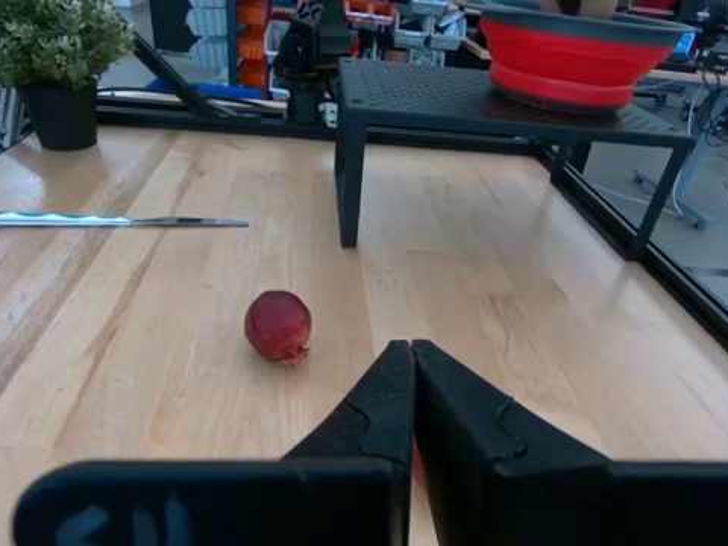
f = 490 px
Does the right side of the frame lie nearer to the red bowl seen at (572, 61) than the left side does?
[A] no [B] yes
B
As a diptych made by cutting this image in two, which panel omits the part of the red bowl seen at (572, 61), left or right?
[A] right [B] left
B
